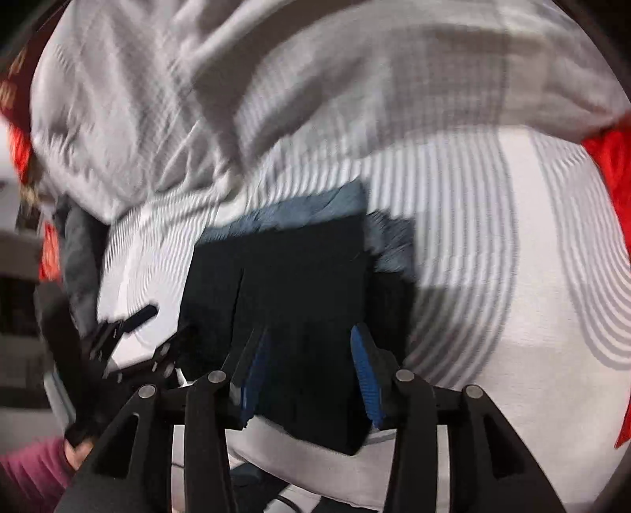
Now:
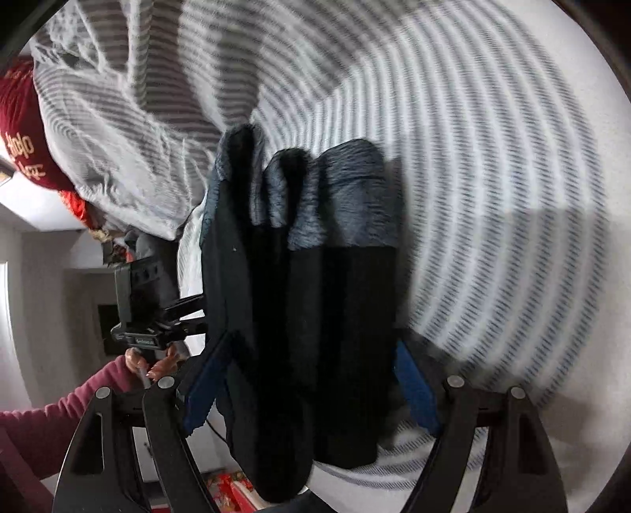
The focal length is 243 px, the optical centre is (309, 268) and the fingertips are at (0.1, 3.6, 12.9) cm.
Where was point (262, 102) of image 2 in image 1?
[298, 135]
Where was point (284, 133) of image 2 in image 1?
[304, 168]
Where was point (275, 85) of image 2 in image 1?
[320, 129]
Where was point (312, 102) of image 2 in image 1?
[343, 156]
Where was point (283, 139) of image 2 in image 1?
[300, 174]
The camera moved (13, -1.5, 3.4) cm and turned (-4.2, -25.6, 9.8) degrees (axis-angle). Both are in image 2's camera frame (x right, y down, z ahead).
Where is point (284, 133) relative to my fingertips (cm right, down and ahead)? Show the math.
Match in image 1: (304, 168)
Lens distortion: noticeable, but triangulation still works here
Corrected for the turn = (304, 168) rotated by (4.2, 25.6, -9.8) degrees = (399, 130)
Disparity in x = 399 - 284 = 115 px
Pixels from centre = 399 - 309 = 90 px
Depth = (focal length * move right - pixels from centre * move ahead) / disparity = (243 * 13 - 90 * 3.4) / 115 = (3159 - 306) / 115 = 2853 / 115 = 24.8 cm
Right of the camera ~ -3.0 cm
Down from the camera ~ -15.6 cm
From the fingertips = (right, down, depth) - fingertips = (-3.0, -15.6, 24.8) - (0.1, 3.6, 12.9) = (-3.1, -19.2, 11.9) cm
Between the fingers? no
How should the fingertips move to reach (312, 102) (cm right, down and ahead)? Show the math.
Match in image 1: (343, 156)
Lens distortion: noticeable, but triangulation still works here
Corrected for the turn = (343, 156) rotated by (4.2, 25.6, -9.8) degrees = (446, 96)
Disparity in x = 446 - 312 = 134 px
Pixels from centre = 446 - 309 = 137 px
Depth = (focal length * move right - pixels from centre * move ahead) / disparity = (243 * 13 - 137 * 3.4) / 134 = (3159 - 465.8) / 134 = 2693.2 / 134 = 20.1 cm
Right of the camera ~ 0.3 cm
Down from the camera ~ -16.6 cm
From the fingertips = (right, down, depth) - fingertips = (0.3, -16.6, 20.1) - (0.1, 3.6, 12.9) = (0.2, -20.2, 7.2) cm
Between the fingers? no
